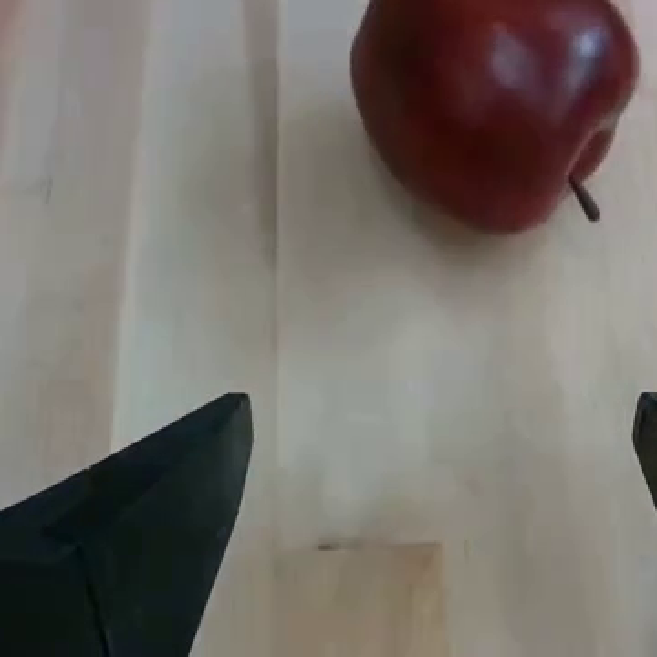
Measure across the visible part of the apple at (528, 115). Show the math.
Actual size ≈ 6.7 cm
Opposite edges: (362, 115), (619, 115)
Size in pixels = 619 − 362 = 257 px
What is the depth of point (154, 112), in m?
0.200
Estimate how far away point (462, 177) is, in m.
0.151
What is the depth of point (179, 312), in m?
0.177
